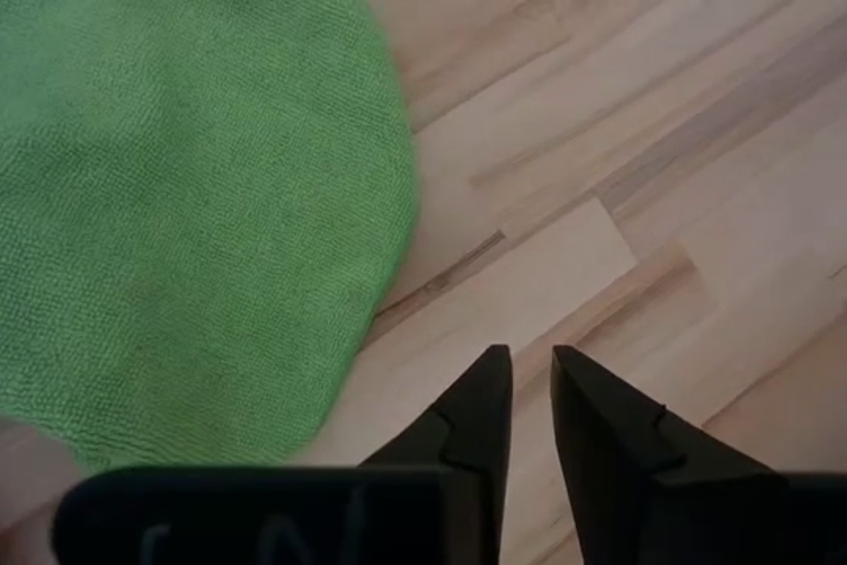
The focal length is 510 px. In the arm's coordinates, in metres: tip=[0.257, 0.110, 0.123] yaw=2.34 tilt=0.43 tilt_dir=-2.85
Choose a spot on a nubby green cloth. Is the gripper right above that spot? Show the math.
Nubby green cloth: at (159, 204)
Where the gripper would land: (455, 335)
Offset right in the picture ≈ -0.123 m
Offset up in the picture ≈ 0.057 m
Picture right, in the arm's axes = (cos(yaw), sin(yaw)) = (cos(2.34), sin(2.34)) = (-0.696, 0.718)
Picture up, in the arm's axes = (-sin(yaw), cos(yaw)) = (-0.718, -0.696)
Move = offset right · picture right + offset up · picture up = -0.123 · (-0.696, 0.718) + 0.057 · (-0.718, -0.696) = (0.045, -0.128) m
New position = tip + move = (0.257, 0.110) + (0.045, -0.128) = (0.302, -0.018) m
Length of the move = √(0.045² + (-0.128)²) = 0.136 m
Lined up (within 0.02 m)? 0.136 ≥ 0.02, so no
